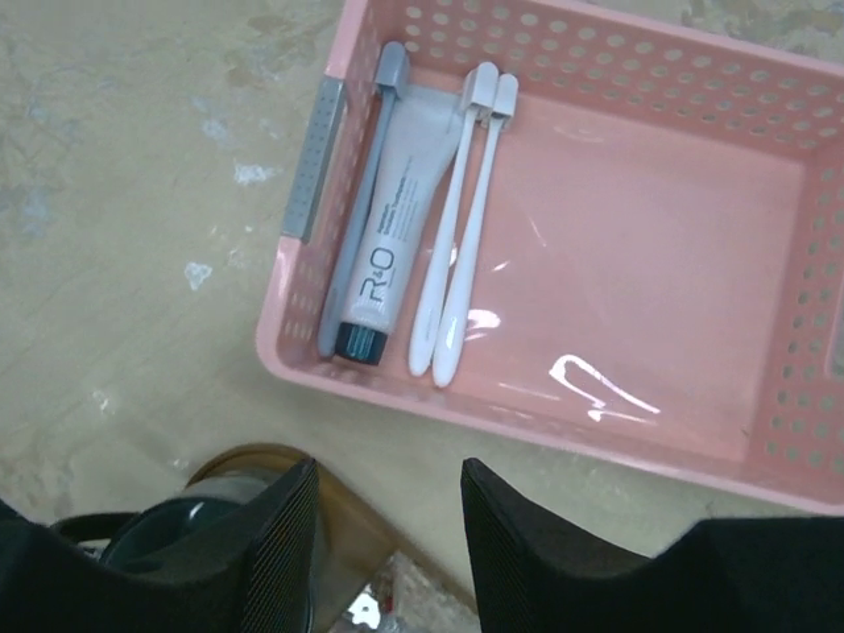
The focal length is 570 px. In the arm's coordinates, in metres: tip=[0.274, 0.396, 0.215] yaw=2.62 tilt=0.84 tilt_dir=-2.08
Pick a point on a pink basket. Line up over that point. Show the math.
Pink basket: pixel (708, 157)
Spot straight below the gripper: (395, 418)
Offset right in the image ≈ 0.193 m
Offset up in the image ≈ 0.159 m
Image right, in the arm's axes = (cos(yaw), sin(yaw)) = (cos(2.62), sin(2.62)) = (-0.867, 0.498)
Image up, in the arm's axes = (-sin(yaw), cos(yaw)) = (-0.498, -0.867)
Move = offset right · image right + offset up · image up = 0.193 · (-0.867, 0.498) + 0.159 · (-0.498, -0.867) = (-0.247, -0.042) m
Target = tip + move = (0.274, 0.396) + (-0.247, -0.042) = (0.027, 0.354) m
Length of the move = √((-0.247)² + (-0.042)²) = 0.251 m
Already lined up (within 0.02 m)? 0.251 ≥ 0.02, so no
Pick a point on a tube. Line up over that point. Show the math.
Tube: pixel (425, 125)
Spot straight below the gripper: (395, 418)
Offset right in the image ≈ 0.018 m
Offset up in the image ≈ 0.174 m
Image right, in the arm's axes = (cos(yaw), sin(yaw)) = (cos(2.62), sin(2.62)) = (-0.867, 0.498)
Image up, in the arm's axes = (-sin(yaw), cos(yaw)) = (-0.498, -0.867)
Move = offset right · image right + offset up · image up = 0.018 · (-0.867, 0.498) + 0.174 · (-0.498, -0.867) = (-0.102, -0.142) m
Target = tip + move = (0.274, 0.396) + (-0.102, -0.142) = (0.172, 0.254) m
Length of the move = √((-0.102)² + (-0.142)²) = 0.175 m
Already lined up (within 0.02 m)? 0.175 ≥ 0.02, so no
